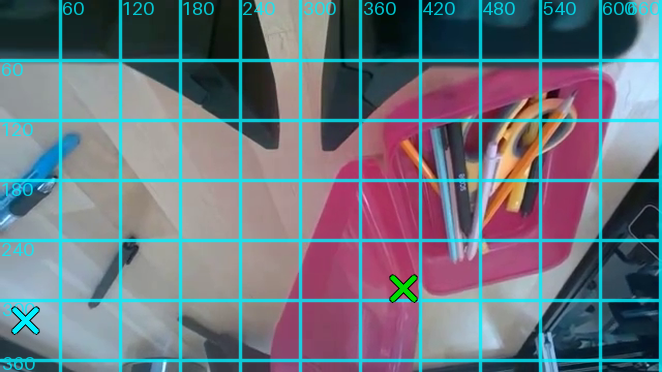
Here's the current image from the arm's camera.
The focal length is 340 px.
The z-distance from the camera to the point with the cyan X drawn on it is 15.3 inches.
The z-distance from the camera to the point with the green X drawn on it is 12.4 inches.
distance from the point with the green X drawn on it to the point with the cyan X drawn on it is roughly 17.1 inches
